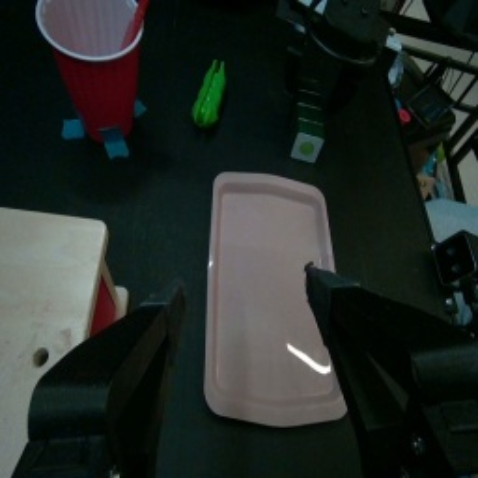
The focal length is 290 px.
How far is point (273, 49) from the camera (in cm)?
50.7
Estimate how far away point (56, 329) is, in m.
0.180
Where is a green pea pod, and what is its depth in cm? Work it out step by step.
Pixel: (206, 109)
Endpoints: (202, 125), (217, 61)
Size in pixels = sqrt((217 - 202)**2 + (125 - 61)**2) = 66 px
Real size ~ 8.6 cm
Distance = focal length * real size / size in pixels = 290 * 8.6 / 66 = 37.8 cm
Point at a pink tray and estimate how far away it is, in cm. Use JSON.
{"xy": [267, 363], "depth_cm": 30.5}
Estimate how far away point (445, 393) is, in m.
0.071
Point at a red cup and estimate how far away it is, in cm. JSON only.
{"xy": [99, 75], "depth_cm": 29.2}
